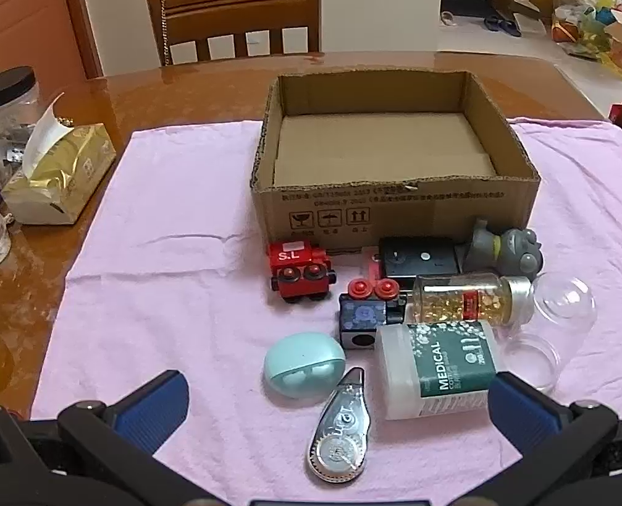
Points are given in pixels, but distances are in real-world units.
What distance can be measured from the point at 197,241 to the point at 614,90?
9.841ft

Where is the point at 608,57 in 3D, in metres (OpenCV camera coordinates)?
(2.147, -1.465, 2.635)

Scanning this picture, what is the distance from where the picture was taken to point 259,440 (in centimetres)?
29.9

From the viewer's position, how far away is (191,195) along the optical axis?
1.612 feet

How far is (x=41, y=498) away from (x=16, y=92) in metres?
0.58

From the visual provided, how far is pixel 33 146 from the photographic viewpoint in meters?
0.44

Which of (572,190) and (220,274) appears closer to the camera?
(220,274)

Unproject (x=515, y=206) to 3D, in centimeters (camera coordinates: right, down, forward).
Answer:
(18.0, -4.2, 37.7)

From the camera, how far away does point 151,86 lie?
71.7 centimetres

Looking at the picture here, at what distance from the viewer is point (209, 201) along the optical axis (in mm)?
481

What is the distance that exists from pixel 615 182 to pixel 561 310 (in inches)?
12.93

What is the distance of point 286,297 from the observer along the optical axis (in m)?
0.38

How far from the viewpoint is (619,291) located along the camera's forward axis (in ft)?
1.19

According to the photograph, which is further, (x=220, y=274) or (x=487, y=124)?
(x=487, y=124)

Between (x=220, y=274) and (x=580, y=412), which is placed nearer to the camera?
(x=580, y=412)

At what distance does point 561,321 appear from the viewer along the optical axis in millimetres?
254

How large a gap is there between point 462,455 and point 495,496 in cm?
25.2
